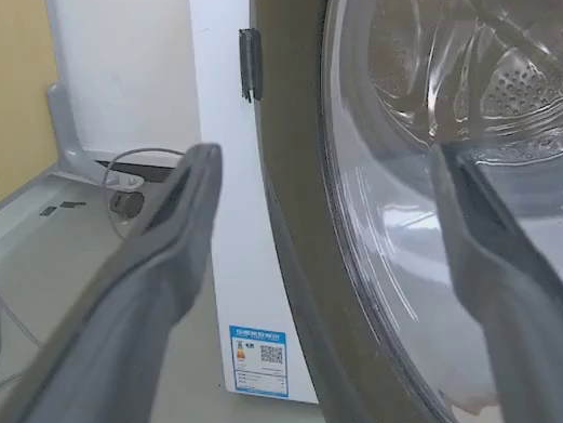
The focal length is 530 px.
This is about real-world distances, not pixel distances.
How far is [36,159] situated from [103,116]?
161mm

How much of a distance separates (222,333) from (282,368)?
0.278 feet

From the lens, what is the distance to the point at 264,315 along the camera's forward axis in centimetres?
63.6

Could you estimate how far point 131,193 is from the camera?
1.14 metres

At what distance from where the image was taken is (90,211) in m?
1.17

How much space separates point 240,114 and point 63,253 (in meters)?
0.69

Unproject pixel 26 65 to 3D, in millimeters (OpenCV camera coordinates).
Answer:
(-495, -284, 1042)

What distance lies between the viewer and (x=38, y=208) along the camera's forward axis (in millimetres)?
1172

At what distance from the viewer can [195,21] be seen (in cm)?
46.1

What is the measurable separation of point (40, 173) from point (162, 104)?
0.28m

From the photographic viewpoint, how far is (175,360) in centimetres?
80.9

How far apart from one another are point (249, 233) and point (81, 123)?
794mm

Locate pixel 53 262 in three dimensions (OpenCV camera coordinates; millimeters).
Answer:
(-414, 88, 1033)

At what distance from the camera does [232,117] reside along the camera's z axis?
1.647 ft

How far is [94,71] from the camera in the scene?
1139 mm

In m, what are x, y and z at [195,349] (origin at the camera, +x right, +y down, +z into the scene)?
(-0.124, 0.198, 0.828)

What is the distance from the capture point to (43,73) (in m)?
1.09
